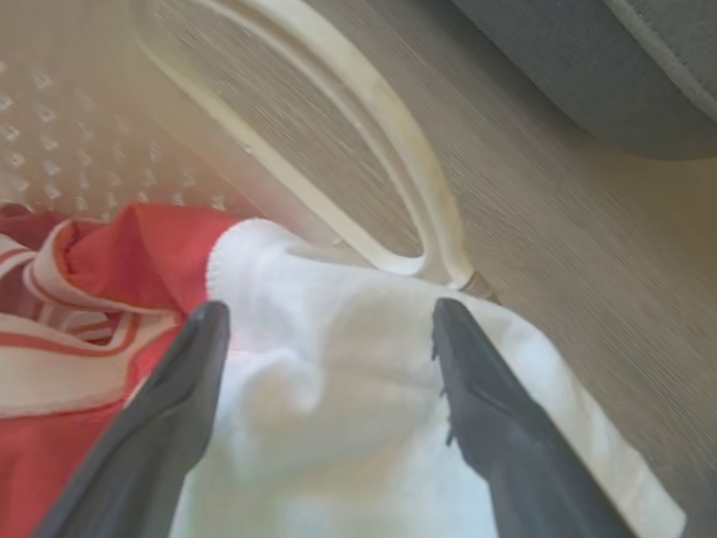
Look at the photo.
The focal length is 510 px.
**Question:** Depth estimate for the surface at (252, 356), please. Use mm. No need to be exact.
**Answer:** Roughly 109 mm

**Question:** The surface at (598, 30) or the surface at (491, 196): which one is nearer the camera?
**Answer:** The surface at (598, 30)

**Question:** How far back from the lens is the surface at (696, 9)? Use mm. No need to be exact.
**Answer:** Roughly 249 mm

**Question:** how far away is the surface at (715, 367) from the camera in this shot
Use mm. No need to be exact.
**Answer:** Roughly 415 mm

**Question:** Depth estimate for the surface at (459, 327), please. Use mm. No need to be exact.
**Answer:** Roughly 97 mm

